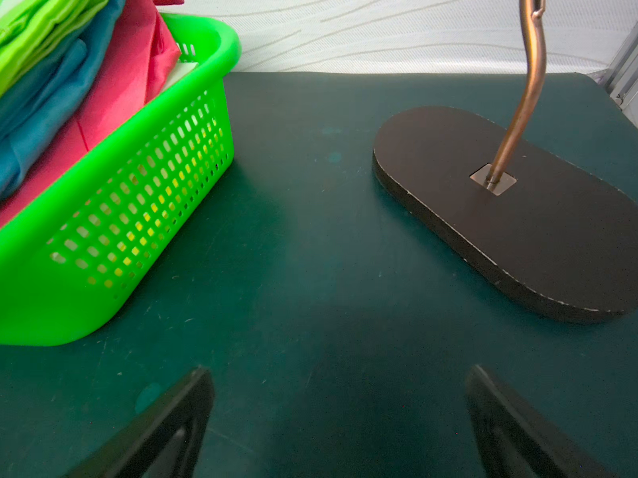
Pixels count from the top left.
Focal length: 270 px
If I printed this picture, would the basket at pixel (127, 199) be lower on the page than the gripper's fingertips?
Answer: No.
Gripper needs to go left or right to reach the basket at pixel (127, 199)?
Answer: The basket at pixel (127, 199)? left.
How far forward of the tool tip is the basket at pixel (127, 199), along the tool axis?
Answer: Close to 9.3 centimeters.
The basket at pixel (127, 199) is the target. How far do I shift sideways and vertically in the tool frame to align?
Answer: Go 12.5 centimeters left and 3.3 centimeters up.
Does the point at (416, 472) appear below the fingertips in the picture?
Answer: Yes.
